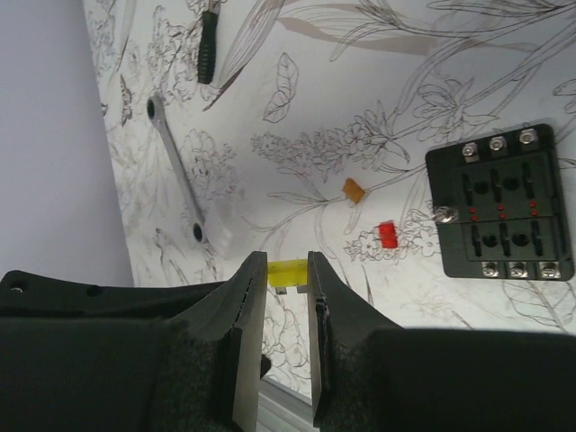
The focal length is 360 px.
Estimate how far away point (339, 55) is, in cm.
27.5
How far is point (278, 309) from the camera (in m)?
0.392
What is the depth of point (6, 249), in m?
0.638
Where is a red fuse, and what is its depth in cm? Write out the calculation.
Pixel: (387, 235)
Edges: (385, 221), (391, 249)
Apparent span = √((391 − 385)² + (249 − 221)²) = 29 px
Actual span ≈ 2.1 cm
Distance from the camera = focal length × actual span ÷ apparent span = 360 × 2.1 ÷ 29 = 26.1 cm
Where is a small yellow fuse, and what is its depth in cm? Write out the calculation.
Pixel: (290, 273)
Edges: (286, 261), (288, 286)
Apparent span = √((288 − 286)² + (286 − 261)²) = 25 px
Actual span ≈ 1.1 cm
Distance from the camera = focal length × actual span ÷ apparent span = 360 × 1.1 ÷ 25 = 15.8 cm
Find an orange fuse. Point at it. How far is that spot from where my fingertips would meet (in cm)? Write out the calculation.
Where the fingertips would meet: at (277, 260), depth ≈ 14.9 cm
Orange fuse: at (354, 191), depth ≈ 28.5 cm
Ahead = object depth − fingertip depth = 28.5 − 14.9 = 13.6 cm
Right of the fingertips ≈ 5.7 cm
Down from the fingertips ≈ -4.0 cm
Total distance = √(ahead² + right² + down²) = √(13.6² + 5.7² + (-4.0)²) = 15.3 cm
